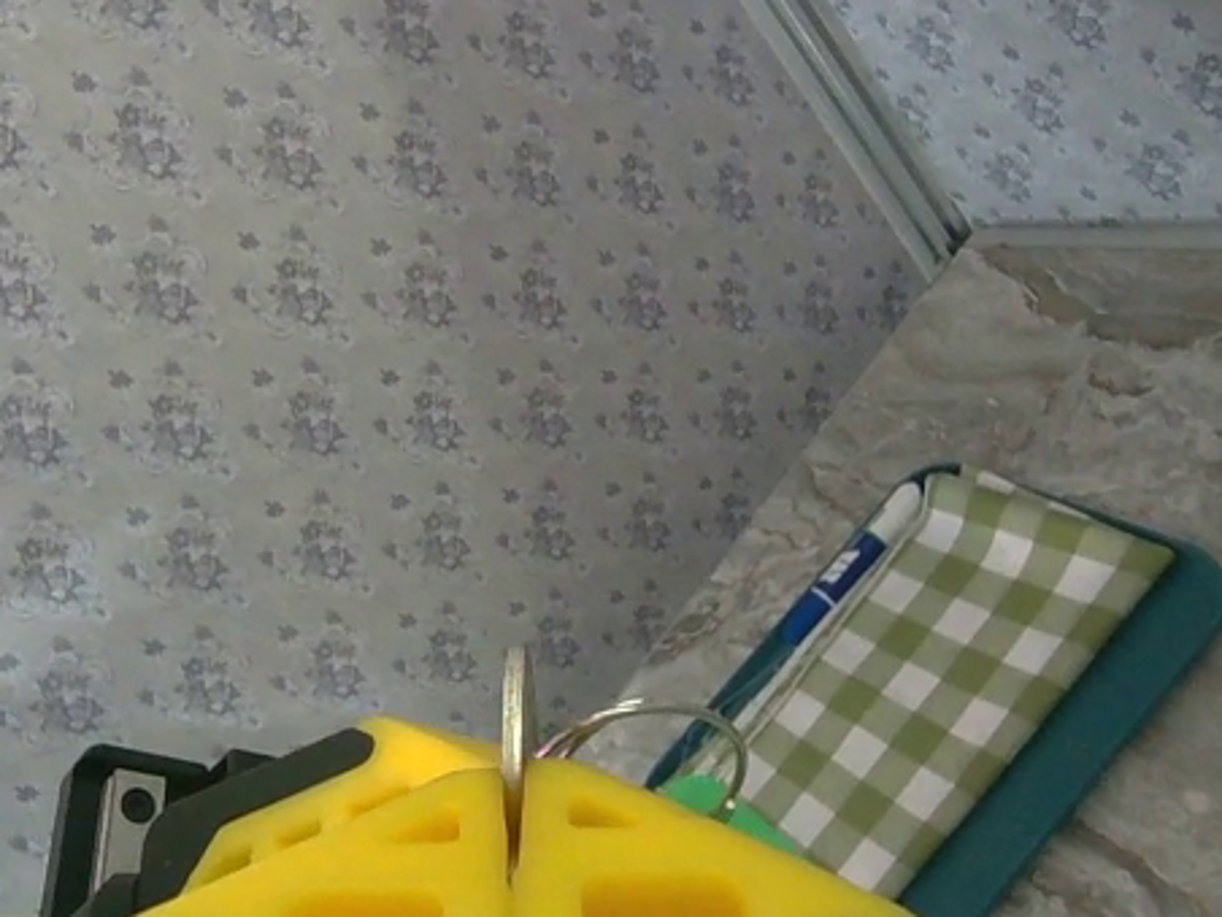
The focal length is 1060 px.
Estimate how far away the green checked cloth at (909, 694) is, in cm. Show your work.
Actual span ~ 24.0 cm
Opposite edges: (795, 837), (1060, 506)
Span in pixels = sqrt((1060 - 795)**2 + (837 - 506)**2) = 424 px
Distance = focal length * actual span / span in pixels = 1060 * 24.0 / 424 = 60.0 cm
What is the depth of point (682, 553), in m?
0.848
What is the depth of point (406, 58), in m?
0.690
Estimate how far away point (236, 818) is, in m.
0.138
